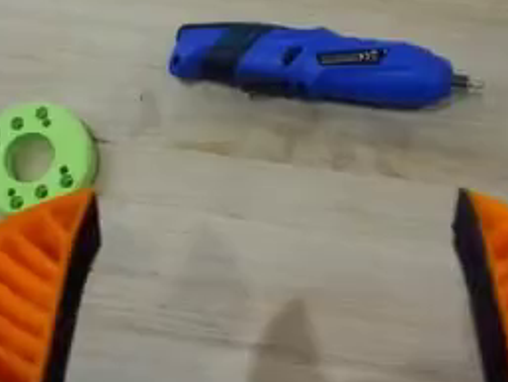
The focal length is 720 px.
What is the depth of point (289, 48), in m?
0.518
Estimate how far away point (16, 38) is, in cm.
57.6
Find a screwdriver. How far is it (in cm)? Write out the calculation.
Pixel: (309, 66)
Opposite edges: (172, 48), (469, 81)
Size in pixels = sqrt((469 - 172)**2 + (81 - 48)**2) = 299 px
Real size ~ 22.2 cm
Distance from the camera = focal length * real size / size in pixels = 720 * 22.2 / 299 = 53.5 cm
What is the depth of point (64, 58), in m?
0.569
